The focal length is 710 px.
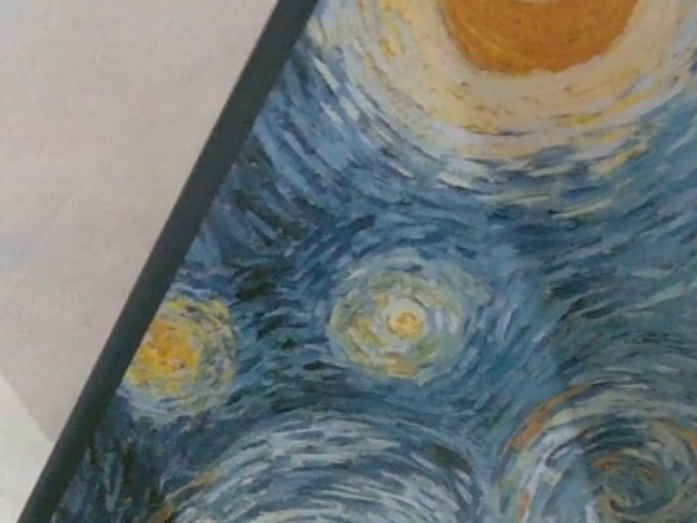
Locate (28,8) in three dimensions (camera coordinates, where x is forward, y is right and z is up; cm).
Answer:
(14.4, -6.1, 4.9)

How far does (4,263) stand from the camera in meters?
0.163

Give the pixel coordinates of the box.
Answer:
[525,312]

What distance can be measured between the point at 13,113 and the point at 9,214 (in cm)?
2.2

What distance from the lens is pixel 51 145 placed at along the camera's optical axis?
15.2 cm

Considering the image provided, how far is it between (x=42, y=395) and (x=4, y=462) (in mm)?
24

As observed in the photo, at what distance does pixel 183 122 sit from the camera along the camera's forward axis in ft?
0.483

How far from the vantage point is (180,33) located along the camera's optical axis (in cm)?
14.2

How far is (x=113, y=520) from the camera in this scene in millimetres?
95

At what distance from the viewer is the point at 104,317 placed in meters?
0.165

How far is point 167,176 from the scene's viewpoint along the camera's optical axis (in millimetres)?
151

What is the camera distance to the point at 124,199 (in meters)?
0.154

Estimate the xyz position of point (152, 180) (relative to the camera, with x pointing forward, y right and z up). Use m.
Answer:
(0.152, -0.040, 0.017)

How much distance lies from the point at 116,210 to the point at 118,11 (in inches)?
1.57
